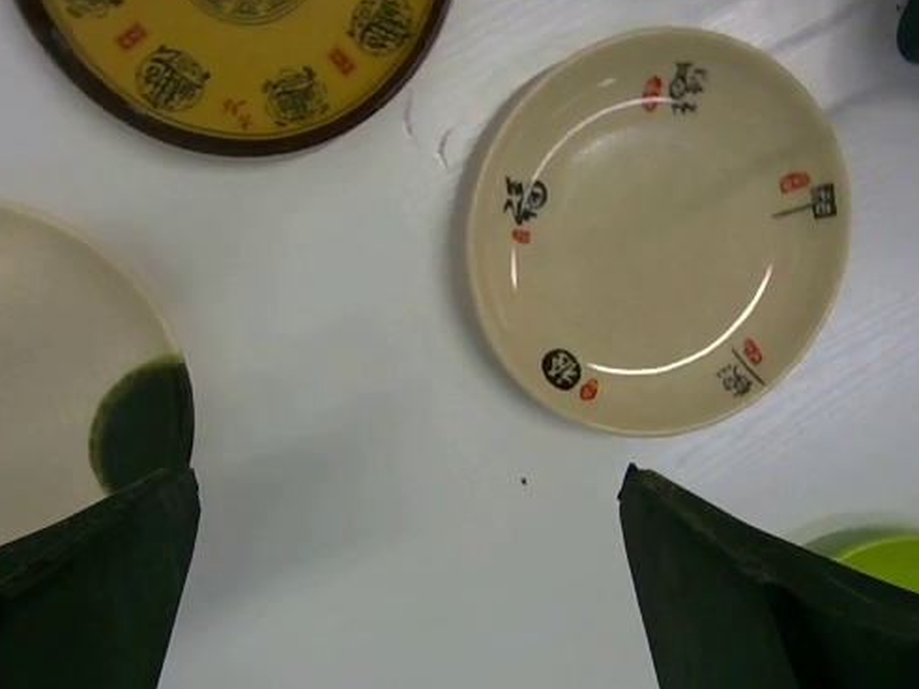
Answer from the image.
The cream plate at (10, 375) has a depth from the camera of 27.5 centimetres.
Edge to edge, the beige speckled plate at (659, 229) spans 15.2 centimetres.
Seen from the camera, the brown-gold plate at (221, 47) lies at a depth of 25.5 centimetres.
